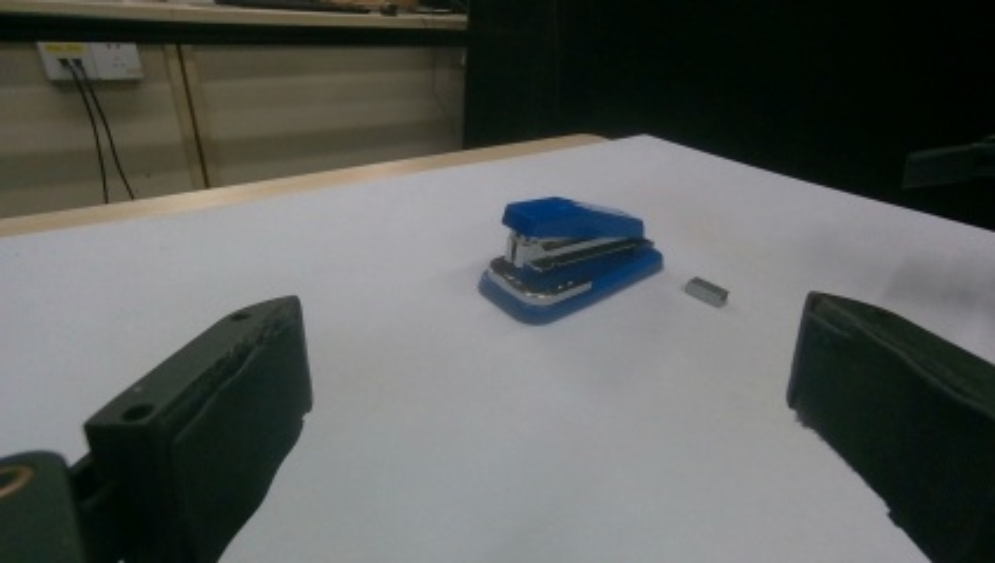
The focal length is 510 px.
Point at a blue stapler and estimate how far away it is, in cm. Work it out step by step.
Position in the image: (583, 252)
Edge pixels: (479, 288), (629, 215)
Apparent size = √((629 - 479)² + (288 - 215)²) = 167 px
True size ≈ 10.9 cm
Depth = focal length × true size / apparent size = 510 × 10.9 / 167 = 33.3 cm
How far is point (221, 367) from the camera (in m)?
0.065
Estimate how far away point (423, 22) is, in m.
1.439
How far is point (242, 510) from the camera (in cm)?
6.8
